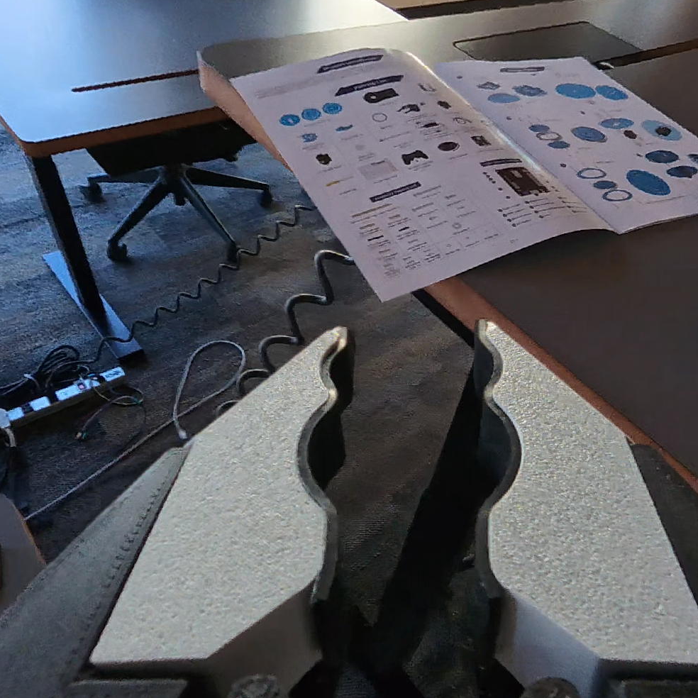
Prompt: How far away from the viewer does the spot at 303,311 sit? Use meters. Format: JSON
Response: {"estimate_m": 2.022}

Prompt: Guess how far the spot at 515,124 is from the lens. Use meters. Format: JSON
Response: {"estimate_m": 0.518}

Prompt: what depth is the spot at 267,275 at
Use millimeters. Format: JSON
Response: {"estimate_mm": 2140}

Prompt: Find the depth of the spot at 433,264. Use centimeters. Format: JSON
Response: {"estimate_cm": 37.6}

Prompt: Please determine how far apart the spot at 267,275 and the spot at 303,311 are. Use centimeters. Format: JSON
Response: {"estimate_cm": 22.4}

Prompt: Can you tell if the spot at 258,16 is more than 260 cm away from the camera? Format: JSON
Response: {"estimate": false}

